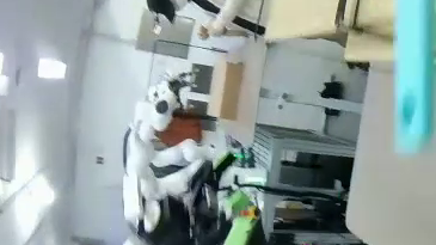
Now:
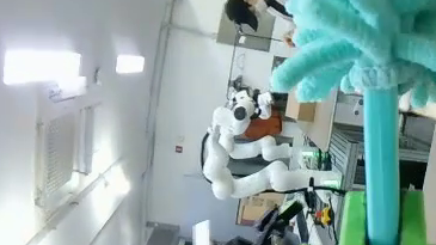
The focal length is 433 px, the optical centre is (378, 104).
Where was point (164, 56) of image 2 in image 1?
[84, 63]
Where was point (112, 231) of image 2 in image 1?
[38, 244]
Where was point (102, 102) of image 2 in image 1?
[23, 106]
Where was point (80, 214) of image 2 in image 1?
[5, 224]
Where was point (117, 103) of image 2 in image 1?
[39, 109]
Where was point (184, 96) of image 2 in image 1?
[105, 104]
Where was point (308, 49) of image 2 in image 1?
moved
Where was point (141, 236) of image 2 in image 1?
out of view
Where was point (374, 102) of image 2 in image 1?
moved
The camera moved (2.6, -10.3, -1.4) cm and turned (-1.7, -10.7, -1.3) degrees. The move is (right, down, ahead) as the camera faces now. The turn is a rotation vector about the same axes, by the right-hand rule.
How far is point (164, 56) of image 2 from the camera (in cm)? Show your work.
In image 1: (84, 63)
Lens distortion: too large to triangulate
Depth by eye ~ 536.3 cm
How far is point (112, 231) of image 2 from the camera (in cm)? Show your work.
In image 1: (38, 244)
Lens distortion: too large to triangulate
Depth by eye ~ 381.6 cm
